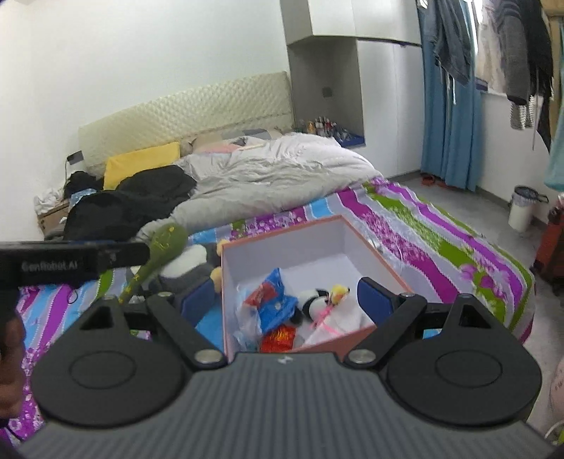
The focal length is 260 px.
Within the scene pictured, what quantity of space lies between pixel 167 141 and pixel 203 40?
0.878 metres

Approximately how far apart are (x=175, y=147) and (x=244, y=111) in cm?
61.0

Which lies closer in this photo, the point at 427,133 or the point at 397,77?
the point at 397,77

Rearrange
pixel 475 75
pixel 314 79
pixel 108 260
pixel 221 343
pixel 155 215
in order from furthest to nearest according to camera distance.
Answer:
pixel 314 79, pixel 475 75, pixel 155 215, pixel 221 343, pixel 108 260

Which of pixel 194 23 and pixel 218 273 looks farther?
pixel 194 23

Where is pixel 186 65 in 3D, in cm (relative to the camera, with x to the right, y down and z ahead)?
(-79.3, -120.5, 171.2)

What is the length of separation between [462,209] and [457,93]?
914 millimetres

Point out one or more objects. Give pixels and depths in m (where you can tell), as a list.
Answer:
- small panda plush [312, 300]: 0.489 m
- red wrapper [280, 335]: 0.429 m
- orange-rimmed white box [374, 254]: 0.499 m
- grey penguin plush [187, 265]: 0.574 m
- yellow pillow [141, 166]
- green long-handled plush [162, 247]: 0.580 m

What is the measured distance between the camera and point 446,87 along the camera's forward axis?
1.723 m

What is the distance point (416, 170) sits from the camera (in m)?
2.302

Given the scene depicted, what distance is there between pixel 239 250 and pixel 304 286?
0.176 meters

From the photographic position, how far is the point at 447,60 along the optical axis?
3.207ft

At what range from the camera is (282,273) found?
0.651m

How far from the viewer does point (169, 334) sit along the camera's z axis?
64 mm

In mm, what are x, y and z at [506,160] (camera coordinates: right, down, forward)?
(1774, -463, 1521)

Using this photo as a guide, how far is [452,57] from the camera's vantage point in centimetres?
94.2

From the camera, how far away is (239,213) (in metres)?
0.851

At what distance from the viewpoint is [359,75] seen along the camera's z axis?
1709 mm
